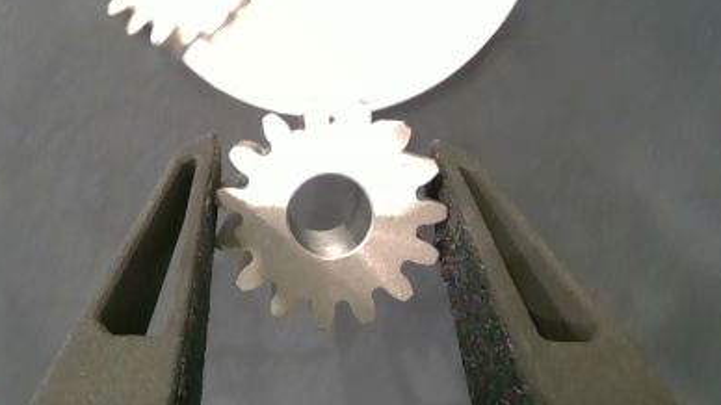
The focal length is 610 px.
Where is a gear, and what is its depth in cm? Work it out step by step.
Position in the image: (324, 268)
Edges: (330, 324), (334, 118)
Apparent size = sqrt((334 - 330)**2 + (324 - 118)**2) = 206 px
Actual size ~ 3.7 cm
Depth = focal length * actual size / apparent size = 610 * 3.7 / 206 = 11.0 cm
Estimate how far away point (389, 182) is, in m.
0.109
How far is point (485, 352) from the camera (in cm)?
8.9
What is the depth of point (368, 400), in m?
0.214
